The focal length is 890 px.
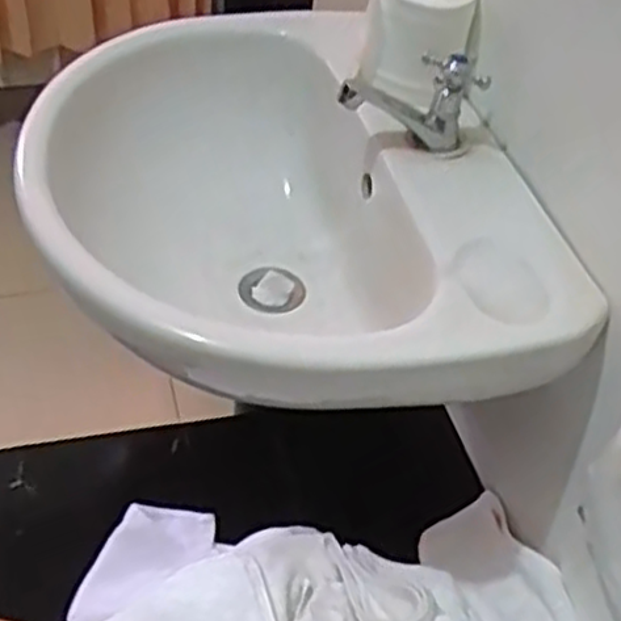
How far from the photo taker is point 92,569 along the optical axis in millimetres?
813

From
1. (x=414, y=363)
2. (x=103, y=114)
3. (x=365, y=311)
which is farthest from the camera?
(x=103, y=114)

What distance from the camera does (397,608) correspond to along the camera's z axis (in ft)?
2.265

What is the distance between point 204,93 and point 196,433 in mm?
354

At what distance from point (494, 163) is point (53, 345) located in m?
1.166

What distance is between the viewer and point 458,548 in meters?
0.856

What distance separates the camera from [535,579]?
0.795m

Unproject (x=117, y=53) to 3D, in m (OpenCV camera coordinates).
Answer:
(-0.182, -0.243, 0.848)

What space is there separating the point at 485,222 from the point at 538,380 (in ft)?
0.423

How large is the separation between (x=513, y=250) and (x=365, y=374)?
153 mm

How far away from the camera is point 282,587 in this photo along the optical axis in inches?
27.72

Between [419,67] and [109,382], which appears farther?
[109,382]

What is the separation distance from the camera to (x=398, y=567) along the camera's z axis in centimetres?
77.3

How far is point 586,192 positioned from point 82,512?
0.589 meters

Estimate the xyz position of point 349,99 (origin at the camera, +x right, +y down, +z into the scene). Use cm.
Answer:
(3.3, -17.7, 75.3)

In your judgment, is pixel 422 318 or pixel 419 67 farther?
pixel 419 67

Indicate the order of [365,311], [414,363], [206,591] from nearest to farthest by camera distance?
[414,363] → [206,591] → [365,311]

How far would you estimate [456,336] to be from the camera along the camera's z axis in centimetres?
63.7

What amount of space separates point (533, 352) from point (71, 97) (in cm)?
46.3

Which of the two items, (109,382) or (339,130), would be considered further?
(109,382)

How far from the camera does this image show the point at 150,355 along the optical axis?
66.0cm

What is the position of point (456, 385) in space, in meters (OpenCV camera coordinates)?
(0.111, 0.057, 0.677)

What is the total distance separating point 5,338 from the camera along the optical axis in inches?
68.20
